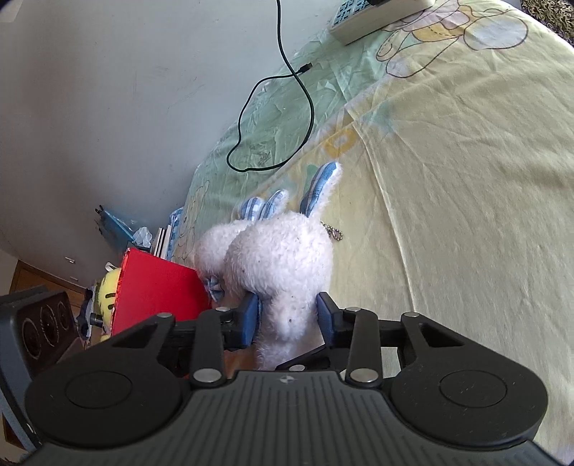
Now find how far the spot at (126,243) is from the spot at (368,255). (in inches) 42.6 inches
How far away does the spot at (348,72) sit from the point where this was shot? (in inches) 10.9 inches
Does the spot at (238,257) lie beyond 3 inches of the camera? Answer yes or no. Yes
